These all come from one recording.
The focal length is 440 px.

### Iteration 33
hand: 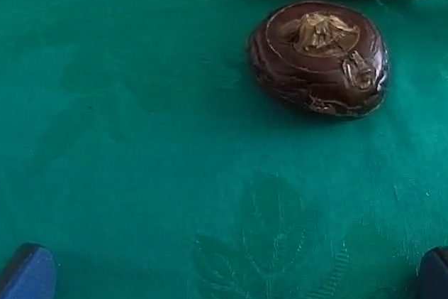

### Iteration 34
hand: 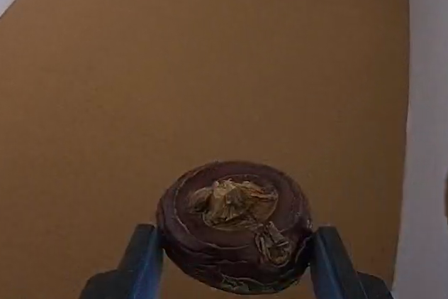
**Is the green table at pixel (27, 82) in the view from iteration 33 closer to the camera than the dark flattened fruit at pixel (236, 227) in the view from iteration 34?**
no

